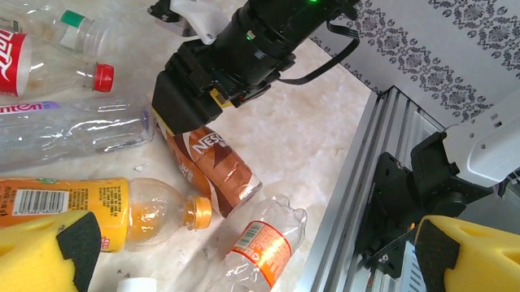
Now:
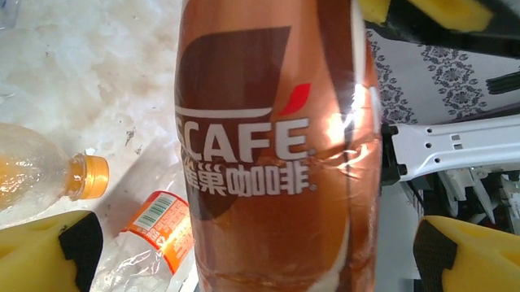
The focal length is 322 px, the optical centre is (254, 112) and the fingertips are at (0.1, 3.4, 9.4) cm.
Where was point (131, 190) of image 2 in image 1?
[233, 226]
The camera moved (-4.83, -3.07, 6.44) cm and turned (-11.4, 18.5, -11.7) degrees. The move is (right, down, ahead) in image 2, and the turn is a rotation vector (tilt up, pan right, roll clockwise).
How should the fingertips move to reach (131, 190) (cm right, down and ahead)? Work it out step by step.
Match in image 1: (233, 226)
Lens distortion: small
Corrected for the turn = (233, 226) rotated by (11.4, -18.5, 11.7) degrees = (109, 147)
Disparity in y = 147 - 190 = -43 px
Pixels from centre = 147 - 112 = 35 px
Depth = (focal length * move down - pixels from centre * move ahead) / disparity = (322 * (-3.07) - 35 * 6.44) / (-43) = (-988.54 - 225.4) / (-43) = -1213.94 / (-43) = 28.2 cm
Right of the camera ≈ -10.9 cm
Down from the camera ≈ 6.9 cm
Offset = (right, down, depth) - fingertips = (-10.9, 6.9, 28.2) - (0.1, 3.4, 9.4) = (-11.0, 3.5, 18.8) cm
Between the fingers? no
